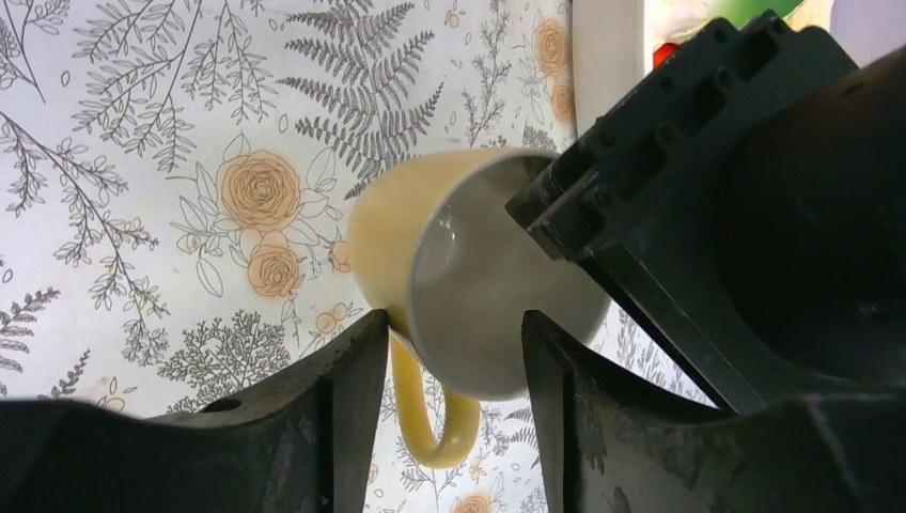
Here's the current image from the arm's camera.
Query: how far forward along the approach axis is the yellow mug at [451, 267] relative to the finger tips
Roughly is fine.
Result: 0.04 meters
